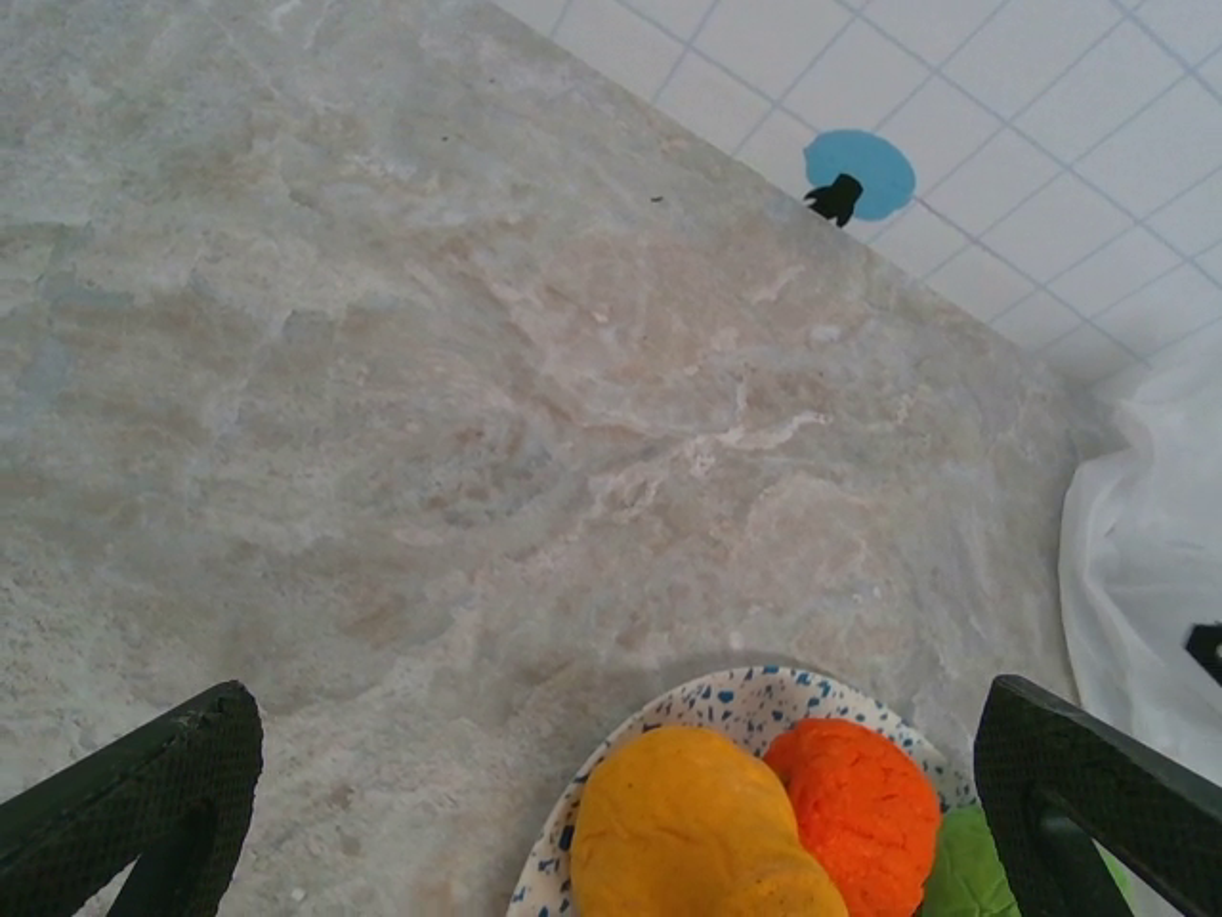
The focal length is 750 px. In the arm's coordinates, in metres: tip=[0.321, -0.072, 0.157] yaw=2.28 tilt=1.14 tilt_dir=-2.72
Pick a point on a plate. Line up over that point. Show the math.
Plate: at (736, 684)
Going straight down, the gripper lands at: (333, 841)
Gap right in the image ~ 0.137 m
Gap up in the image ~ 0.059 m
Image right, in the arm's axes = (cos(yaw), sin(yaw)) = (cos(2.28), sin(2.28)) = (-0.651, 0.759)
Image up, in the arm's axes = (-sin(yaw), cos(yaw)) = (-0.759, -0.651)
Move = gap right * image right + gap up * image up = 0.137 * (-0.651, 0.759) + 0.059 * (-0.759, -0.651) = (-0.134, 0.066) m
New position = tip + move = (0.321, -0.072) + (-0.134, 0.066) = (0.187, -0.006) m
Distance to move = sqrt((-0.134)**2 + 0.066**2) = 0.149 m
Lined up before moving (within 0.02 m)? 0.149 >= 0.02, so no
